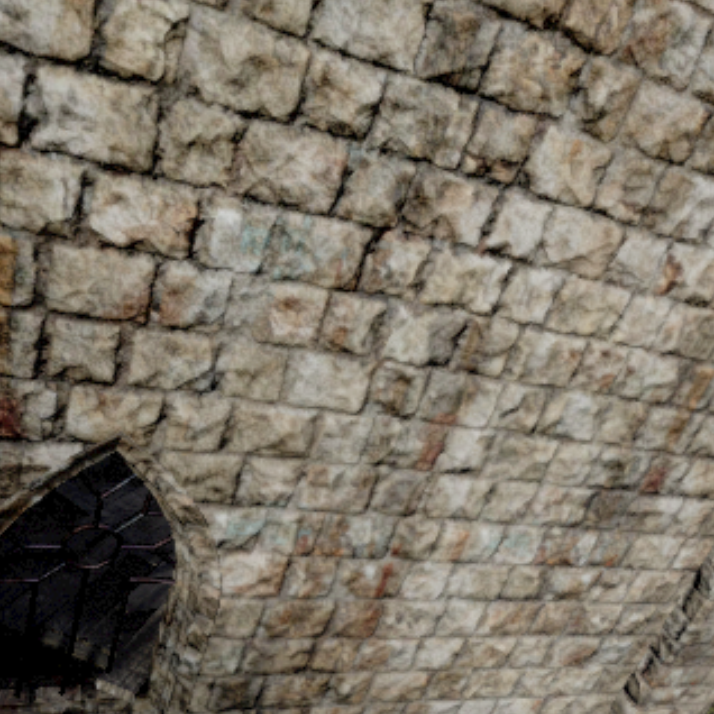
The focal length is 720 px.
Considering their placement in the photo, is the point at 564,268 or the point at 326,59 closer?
the point at 326,59

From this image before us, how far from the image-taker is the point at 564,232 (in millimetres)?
5279

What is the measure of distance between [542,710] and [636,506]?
2.96 metres

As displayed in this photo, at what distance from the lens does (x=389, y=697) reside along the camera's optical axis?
7.25 m

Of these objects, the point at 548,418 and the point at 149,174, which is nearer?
the point at 149,174

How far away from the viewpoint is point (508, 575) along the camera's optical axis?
6.92m

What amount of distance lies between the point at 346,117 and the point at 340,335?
1482 mm

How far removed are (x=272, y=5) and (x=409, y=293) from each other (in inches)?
80.0

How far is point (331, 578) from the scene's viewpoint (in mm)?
6215

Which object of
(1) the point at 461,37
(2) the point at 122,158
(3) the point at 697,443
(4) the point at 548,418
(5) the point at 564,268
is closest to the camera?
(2) the point at 122,158

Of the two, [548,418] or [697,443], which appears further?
[697,443]

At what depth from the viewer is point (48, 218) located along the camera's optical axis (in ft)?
13.6

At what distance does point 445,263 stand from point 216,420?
6.50 ft

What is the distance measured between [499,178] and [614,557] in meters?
4.37

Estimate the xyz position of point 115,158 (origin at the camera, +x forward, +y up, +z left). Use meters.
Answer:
(4.09, 1.11, 1.35)

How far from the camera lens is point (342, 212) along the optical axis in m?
4.68

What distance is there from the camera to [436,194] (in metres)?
4.83

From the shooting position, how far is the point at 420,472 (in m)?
5.96

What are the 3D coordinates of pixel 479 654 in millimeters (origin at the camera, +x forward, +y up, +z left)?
(7357, -3106, -1277)

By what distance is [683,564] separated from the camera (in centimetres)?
767

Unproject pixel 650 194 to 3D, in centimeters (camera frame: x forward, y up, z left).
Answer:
(533, 119, -216)

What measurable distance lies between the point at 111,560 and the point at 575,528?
14.0ft

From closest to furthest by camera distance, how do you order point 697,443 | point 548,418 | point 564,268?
point 564,268
point 548,418
point 697,443
